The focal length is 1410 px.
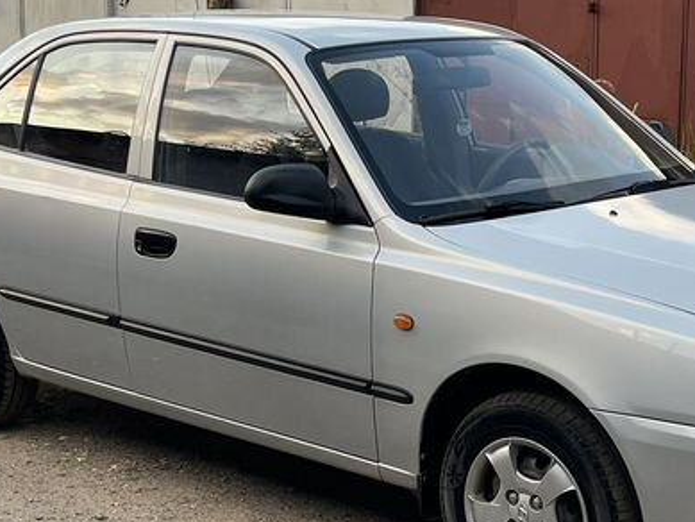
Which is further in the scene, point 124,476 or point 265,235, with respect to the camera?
point 124,476

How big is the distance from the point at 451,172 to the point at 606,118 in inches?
37.0

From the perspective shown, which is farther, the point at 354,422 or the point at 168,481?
the point at 168,481

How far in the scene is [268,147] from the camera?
470cm

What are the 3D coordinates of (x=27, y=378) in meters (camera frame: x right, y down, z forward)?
(-1.26, 0.46, 5.70)

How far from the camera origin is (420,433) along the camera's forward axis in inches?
165

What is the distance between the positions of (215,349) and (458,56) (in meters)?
1.35

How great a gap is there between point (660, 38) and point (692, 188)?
656 centimetres

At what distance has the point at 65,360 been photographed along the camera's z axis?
5389 millimetres

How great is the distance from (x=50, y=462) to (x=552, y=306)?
2.55 meters

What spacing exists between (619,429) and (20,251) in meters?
2.69

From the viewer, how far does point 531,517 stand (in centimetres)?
394

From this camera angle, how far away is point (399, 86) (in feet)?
15.6

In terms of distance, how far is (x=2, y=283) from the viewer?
18.3 feet

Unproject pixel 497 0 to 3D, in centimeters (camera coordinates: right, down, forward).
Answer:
(131, -228, 1223)

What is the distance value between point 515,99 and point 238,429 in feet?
4.91

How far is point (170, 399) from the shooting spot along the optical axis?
498 centimetres

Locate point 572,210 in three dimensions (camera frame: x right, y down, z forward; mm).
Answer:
(707, -160, 4391)

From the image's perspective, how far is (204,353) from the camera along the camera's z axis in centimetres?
478

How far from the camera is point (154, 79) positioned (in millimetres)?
5138
